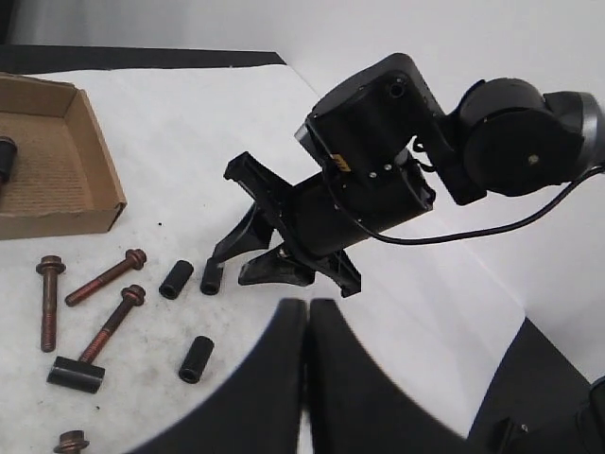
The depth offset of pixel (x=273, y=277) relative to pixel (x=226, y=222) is -11.6 centimetres.
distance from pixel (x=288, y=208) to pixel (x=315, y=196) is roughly 2.6 centimetres
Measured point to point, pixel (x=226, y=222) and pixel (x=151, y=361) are 18.1 centimetres apart.
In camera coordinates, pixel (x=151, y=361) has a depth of 37.0 centimetres.
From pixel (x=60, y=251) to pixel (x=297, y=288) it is 23.3 centimetres.
